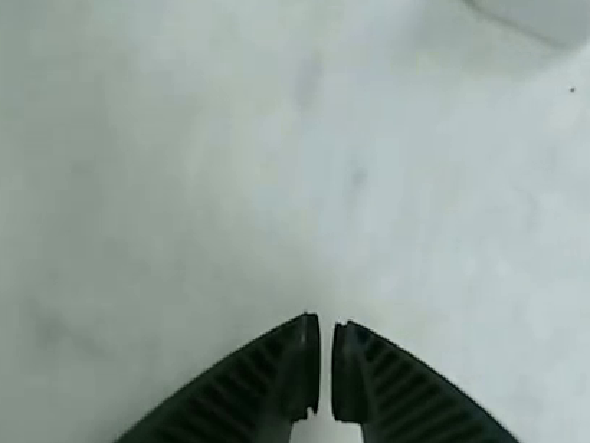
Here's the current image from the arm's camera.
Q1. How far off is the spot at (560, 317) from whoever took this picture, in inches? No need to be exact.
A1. 5 in

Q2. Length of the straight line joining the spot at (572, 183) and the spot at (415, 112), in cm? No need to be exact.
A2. 4 cm

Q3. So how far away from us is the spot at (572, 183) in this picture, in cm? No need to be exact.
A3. 13 cm

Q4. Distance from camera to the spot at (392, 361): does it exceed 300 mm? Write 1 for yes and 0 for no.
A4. 0

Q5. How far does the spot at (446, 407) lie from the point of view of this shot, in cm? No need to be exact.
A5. 10 cm

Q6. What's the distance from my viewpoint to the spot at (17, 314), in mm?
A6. 138 mm

